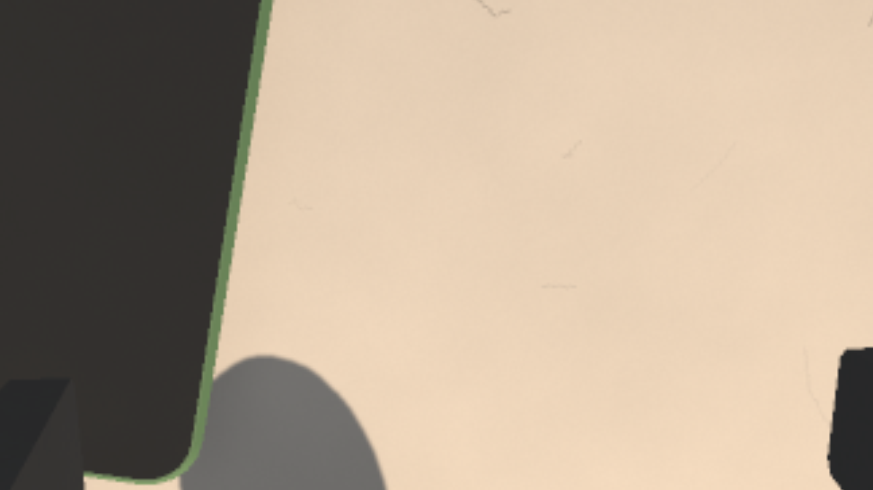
1. You're trying to reach the phone. Move left or right? Format: JSON
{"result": "left"}
2. Are you pointing at the spot at pixel column 645, row 100 closely enough that the miss is under 2.5 cm? Format: JSON
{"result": false}
3. vertical offset of the phone from the tool axis in the gripper's frame? (Unit: cm) Format: JSON Positive means up.
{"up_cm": 3.3}
4. My fingers need to get to the spot at pixel column 758, row 117. Left or right, up or down, forward or back, by how much each? (Unit: cm) Format: JSON Use signs: + is right and up and forward.
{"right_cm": 6.7, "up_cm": 1.2, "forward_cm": 9.2}
5. How far ahead of the fingertips, along the approach axis, is the phone? (Unit: cm) Format: JSON
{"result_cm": 8.5}
6. Would the hand remain short of the spot at pixel column 645, row 100 following a 4.2 cm forward move along its axis? Format: JSON
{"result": true}
